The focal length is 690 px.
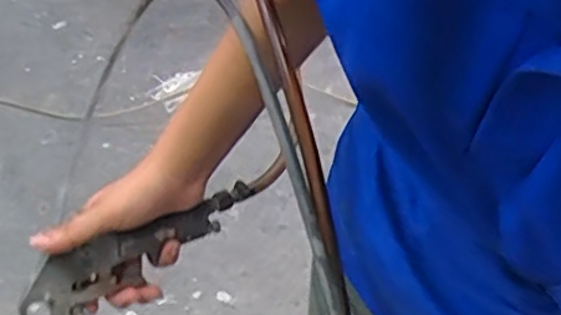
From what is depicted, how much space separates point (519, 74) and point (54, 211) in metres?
1.50

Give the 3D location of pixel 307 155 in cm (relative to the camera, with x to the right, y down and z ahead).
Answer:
(1.8, -0.2, 48.2)

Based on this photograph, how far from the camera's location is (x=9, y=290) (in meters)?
1.42

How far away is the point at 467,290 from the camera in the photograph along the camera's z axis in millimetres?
423

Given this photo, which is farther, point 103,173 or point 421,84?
point 103,173

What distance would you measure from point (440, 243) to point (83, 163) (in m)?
1.36

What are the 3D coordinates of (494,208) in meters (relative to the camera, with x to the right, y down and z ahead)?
(0.094, 0.022, 0.320)

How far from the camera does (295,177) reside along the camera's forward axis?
0.48 meters

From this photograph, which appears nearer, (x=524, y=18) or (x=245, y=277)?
(x=524, y=18)

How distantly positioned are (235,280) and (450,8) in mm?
1253

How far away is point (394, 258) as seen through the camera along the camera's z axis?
45.2 centimetres

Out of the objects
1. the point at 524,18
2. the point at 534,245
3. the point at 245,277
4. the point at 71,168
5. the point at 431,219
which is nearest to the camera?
the point at 524,18

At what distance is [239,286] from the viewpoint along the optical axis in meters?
1.46

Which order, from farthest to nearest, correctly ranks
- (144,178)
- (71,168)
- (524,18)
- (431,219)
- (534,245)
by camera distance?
(71,168) > (144,178) > (431,219) > (534,245) > (524,18)

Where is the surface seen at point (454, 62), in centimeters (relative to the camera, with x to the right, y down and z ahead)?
(6.8, -3.7, 28.0)

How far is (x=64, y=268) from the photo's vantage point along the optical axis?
1.689ft

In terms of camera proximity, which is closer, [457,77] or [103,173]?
[457,77]

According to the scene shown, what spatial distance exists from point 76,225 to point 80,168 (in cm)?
119.4

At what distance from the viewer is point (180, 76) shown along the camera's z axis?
77.83 inches

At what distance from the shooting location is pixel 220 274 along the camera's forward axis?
1.46 meters

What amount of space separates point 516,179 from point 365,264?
0.722 ft

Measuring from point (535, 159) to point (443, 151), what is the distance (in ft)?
0.15

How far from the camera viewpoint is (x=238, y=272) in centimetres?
147.7
